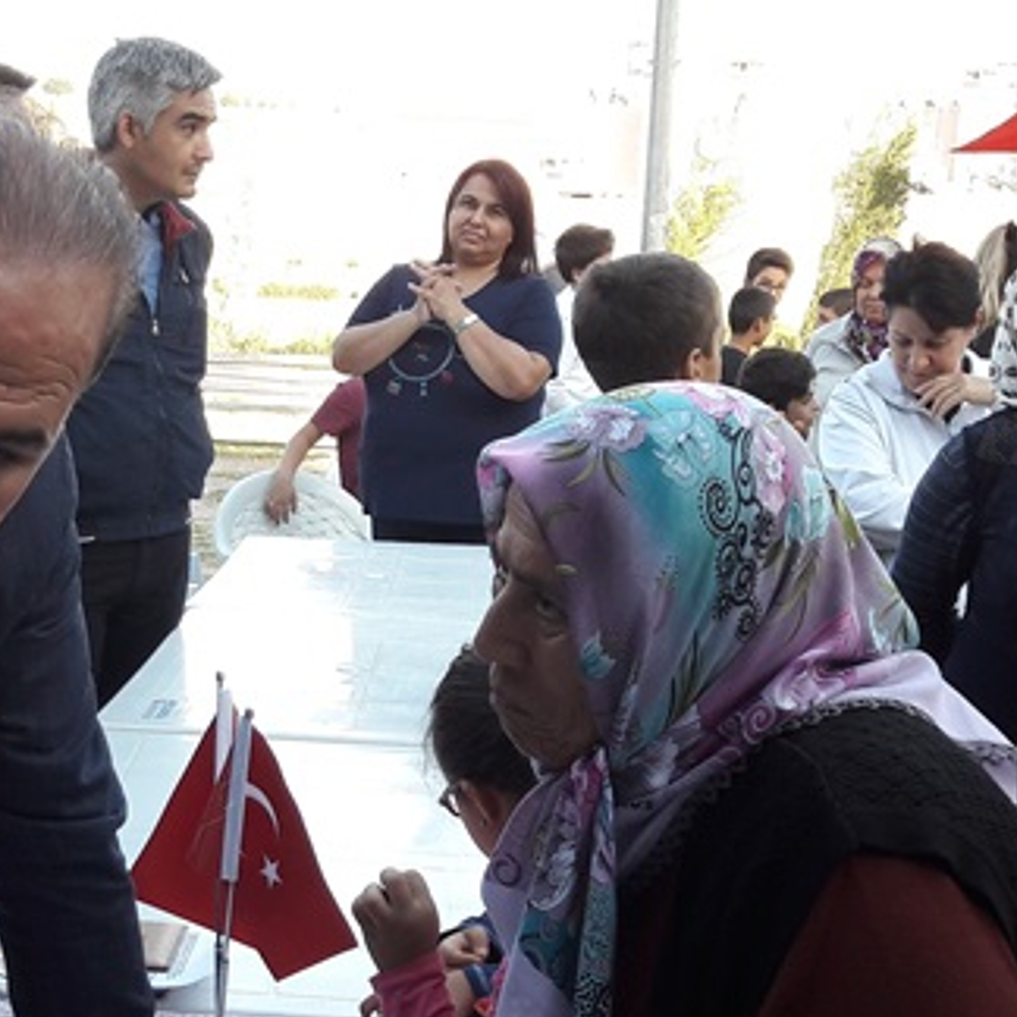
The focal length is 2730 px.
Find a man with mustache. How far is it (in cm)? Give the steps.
Pixel: (145, 365)
Edges: (108, 698), (164, 45)
Span in pixels = √((164 − 108)² + (698 − 45)²) = 655 px
Physical span ≈ 96.9 cm
Distance = focal length × physical span ÷ span in pixels = 2730 × 96.9 ÷ 655 = 403.9 cm
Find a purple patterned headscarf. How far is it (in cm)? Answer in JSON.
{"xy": [673, 698], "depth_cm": 162.5}
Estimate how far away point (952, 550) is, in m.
3.259
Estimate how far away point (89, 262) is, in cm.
150.6
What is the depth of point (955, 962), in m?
1.453
